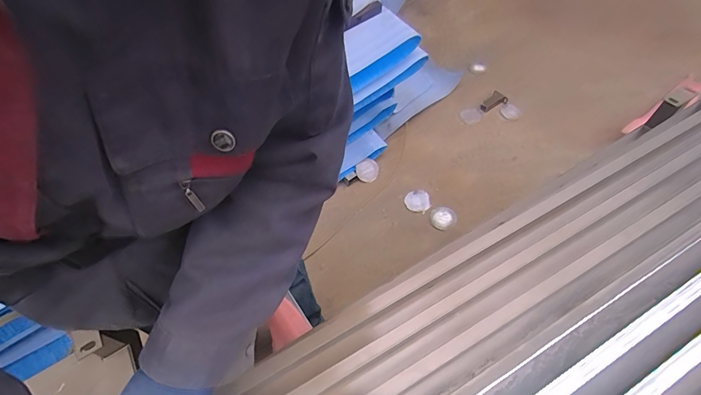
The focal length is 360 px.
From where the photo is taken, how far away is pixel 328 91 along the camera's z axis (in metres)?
0.320

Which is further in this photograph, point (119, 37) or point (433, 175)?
point (433, 175)

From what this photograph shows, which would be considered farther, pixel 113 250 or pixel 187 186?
pixel 113 250

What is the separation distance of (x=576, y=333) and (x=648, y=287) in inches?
5.51

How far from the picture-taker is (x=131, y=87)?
0.646 feet

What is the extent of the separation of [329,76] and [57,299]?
0.387 m

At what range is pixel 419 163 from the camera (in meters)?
1.683

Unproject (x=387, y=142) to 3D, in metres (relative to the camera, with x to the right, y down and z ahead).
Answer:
(0.181, -0.270, 1.769)

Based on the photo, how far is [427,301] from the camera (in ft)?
1.845

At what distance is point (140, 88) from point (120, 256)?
0.263 m

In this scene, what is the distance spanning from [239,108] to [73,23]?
85mm

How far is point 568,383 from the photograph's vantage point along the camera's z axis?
444 mm

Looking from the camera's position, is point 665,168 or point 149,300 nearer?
point 149,300

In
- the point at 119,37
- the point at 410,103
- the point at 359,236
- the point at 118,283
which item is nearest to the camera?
the point at 119,37

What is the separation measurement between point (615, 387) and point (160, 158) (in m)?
0.569

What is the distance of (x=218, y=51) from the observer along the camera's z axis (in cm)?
19.7

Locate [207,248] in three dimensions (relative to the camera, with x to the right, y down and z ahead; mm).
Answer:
(-139, 50, 348)

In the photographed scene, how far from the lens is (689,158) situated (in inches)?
25.92

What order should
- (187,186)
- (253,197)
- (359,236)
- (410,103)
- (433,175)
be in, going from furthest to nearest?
(410,103) > (433,175) > (359,236) > (253,197) > (187,186)

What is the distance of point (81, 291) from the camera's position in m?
0.401

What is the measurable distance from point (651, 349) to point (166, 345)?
0.585 meters

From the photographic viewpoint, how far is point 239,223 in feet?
1.153

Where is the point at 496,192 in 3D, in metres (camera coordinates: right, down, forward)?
(0.634, -0.023, 1.558)
